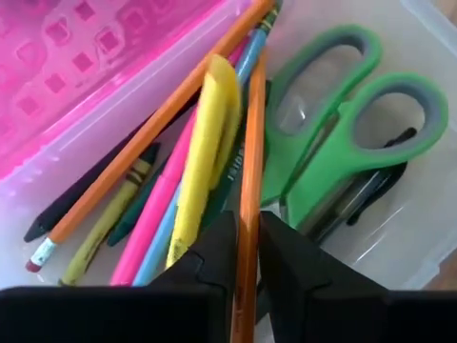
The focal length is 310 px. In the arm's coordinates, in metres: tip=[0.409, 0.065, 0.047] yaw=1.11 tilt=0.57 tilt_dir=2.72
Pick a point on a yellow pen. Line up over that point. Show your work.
Yellow pen: pixel (205, 143)
Where the gripper would land: (250, 227)
Gap right in the image ≈ -0.016 m
Gap up in the image ≈ 0.029 m
Image right, in the arm's axes = (cos(yaw), sin(yaw)) = (cos(1.11), sin(1.11)) = (0.445, 0.896)
Image up, in the arm's axes = (-sin(yaw), cos(yaw)) = (-0.896, 0.445)
Move = gap right × image right + gap up × image up = -0.016 × (0.445, 0.896) + 0.029 × (-0.896, 0.445) = (-0.033, -0.001) m
Target = tip + move = (0.409, 0.065) + (-0.033, -0.001) = (0.376, 0.064) m
Length of the move = √((-0.033)² + (-0.001)²) = 0.033 m
Already lined up (within 0.02 m)? 0.033 ≥ 0.02, so no
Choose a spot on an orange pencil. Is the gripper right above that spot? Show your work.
Orange pencil: pixel (250, 171)
Where the gripper would land: (250, 227)
Gap right in the image ≈ 0.001 m
Gap up in the image ≈ 0.019 m
Image right, in the arm's axes = (cos(yaw), sin(yaw)) = (cos(1.11), sin(1.11)) = (0.445, 0.896)
Image up, in the arm's axes = (-sin(yaw), cos(yaw)) = (-0.896, 0.445)
Move = gap right × image right + gap up × image up = 0.001 × (0.445, 0.896) + 0.019 × (-0.896, 0.445) = (-0.017, 0.009) m
Target = tip + move = (0.409, 0.065) + (-0.017, 0.009) = (0.392, 0.074) m
Length of the move = √((-0.017)² + 0.009²) = 0.019 m
Lined up (within 0.02 m)? 0.019 < 0.02, so yes
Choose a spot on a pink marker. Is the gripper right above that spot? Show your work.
Pink marker: pixel (165, 191)
Where the gripper would land: (250, 227)
Gap right in the image ≈ -0.033 m
Gap up in the image ≈ 0.015 m
Image right, in the arm's axes = (cos(yaw), sin(yaw)) = (cos(1.11), sin(1.11)) = (0.445, 0.896)
Image up, in the arm's axes = (-sin(yaw), cos(yaw)) = (-0.896, 0.445)
Move = gap right × image right + gap up × image up = -0.033 × (0.445, 0.896) + 0.015 × (-0.896, 0.445) = (-0.028, -0.023) m
Target = tip + move = (0.409, 0.065) + (-0.028, -0.023) = (0.381, 0.042) m
Length of the move = √((-0.028)² + (-0.023)²) = 0.036 m
Lined up (within 0.02 m)? 0.036 ≥ 0.02, so no
